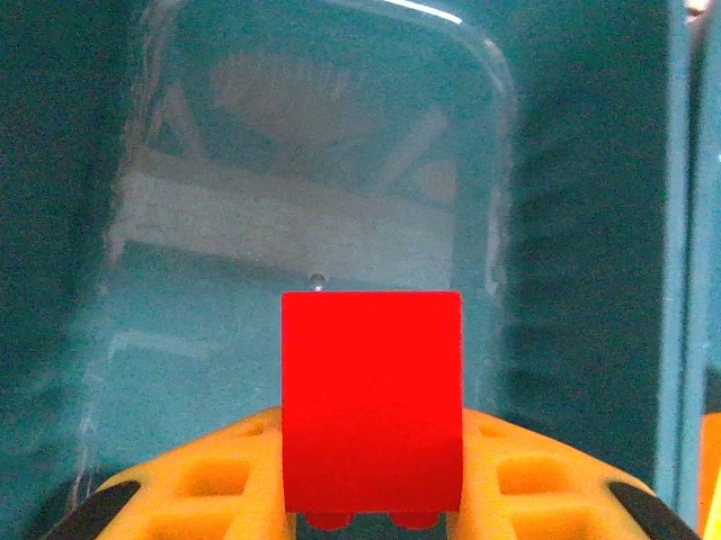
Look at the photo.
Prompt: Would a 1.2 cm slot accommodate the red lego located at (372, 405) widthwise?
[A] Yes [B] No
Response: B

Prompt: Pick the nearer of the teal container located at (586, 281) and the red lego located at (372, 405).
[A] the red lego [B] the teal container
Response: A

Prompt: Q: distance between the teal container located at (586, 281) and the red lego located at (372, 405)?
[A] 4.9 cm [B] 2.5 cm [C] 18.3 cm [D] 9.5 cm
Response: D

